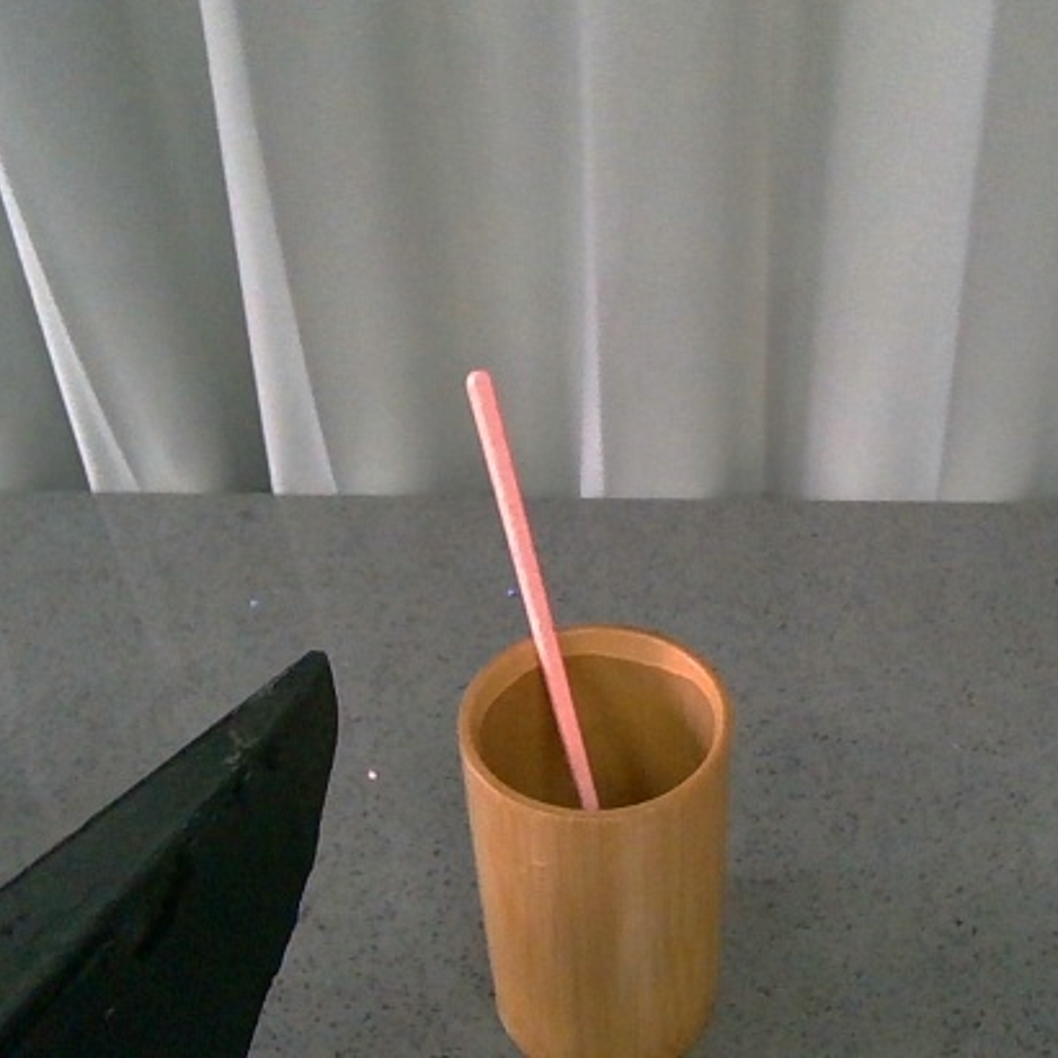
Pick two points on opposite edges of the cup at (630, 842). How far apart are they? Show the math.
True size ~ 7.4 cm
Edge pixels: (473, 842), (723, 842)
Size in pixels = 723 - 473 = 250 px
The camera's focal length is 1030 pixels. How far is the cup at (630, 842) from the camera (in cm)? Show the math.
Distance from the camera = focal length * true size / size in pixels = 1030 * 7.4 / 250 = 30.5 cm
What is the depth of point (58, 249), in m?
0.573
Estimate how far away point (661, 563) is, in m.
0.596
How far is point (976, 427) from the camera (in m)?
0.627
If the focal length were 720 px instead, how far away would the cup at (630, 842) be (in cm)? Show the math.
Distance from the camera = focal length * true size / size in pixels = 720 * 7.4 / 250 = 21.3 cm
